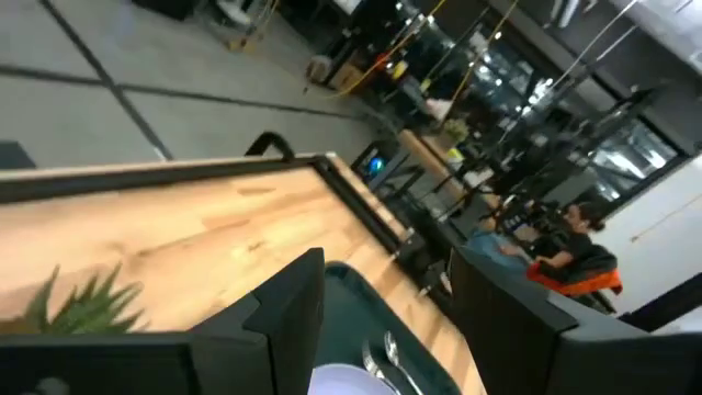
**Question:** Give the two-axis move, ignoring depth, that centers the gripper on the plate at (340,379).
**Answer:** left: 0.029m, then down: 0.312m

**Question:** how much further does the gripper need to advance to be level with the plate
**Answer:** around 0.250m

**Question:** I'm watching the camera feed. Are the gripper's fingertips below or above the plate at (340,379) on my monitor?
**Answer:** above

